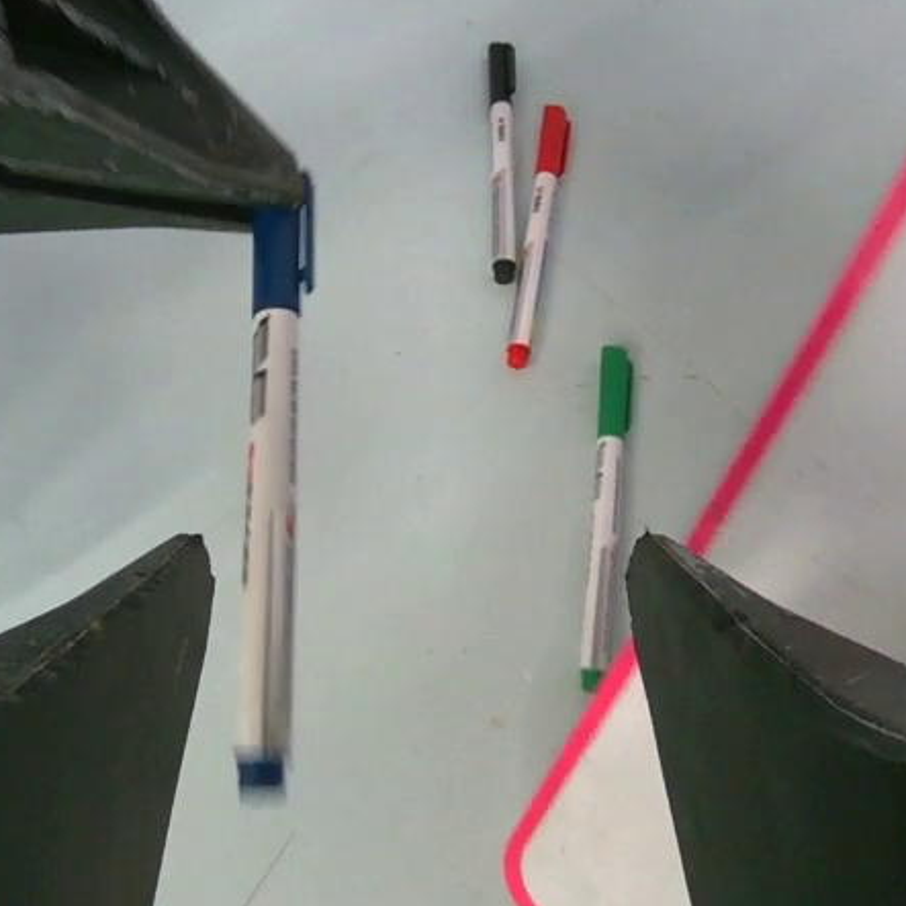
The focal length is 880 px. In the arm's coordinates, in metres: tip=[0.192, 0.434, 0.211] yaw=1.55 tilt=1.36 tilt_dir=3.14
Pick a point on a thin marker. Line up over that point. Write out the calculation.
Thin marker: at (504, 264)
Where the gripper would land: (468, 739)
Offset right in the picture ~ 0.022 m
Offset up in the picture ~ 0.198 m
Picture right, in the arm's axes = (cos(yaw), sin(yaw)) = (cos(1.55), sin(1.55)) = (0.021, 1.000)
Picture up, in the arm's axes = (-sin(yaw), cos(yaw)) = (-1.000, 0.021)
Move = offset right * picture right + offset up * picture up = 0.022 * (0.021, 1.000) + 0.198 * (-1.000, 0.021) = (-0.198, 0.026) m
Goal = tip + move = (0.192, 0.434) + (-0.198, 0.026) = (-0.006, 0.460) m
Distance to move = sqrt((-0.198)**2 + 0.026**2) = 0.200 m
Lined up before the move (within 0.02 m)? 0.200 >= 0.02, so no
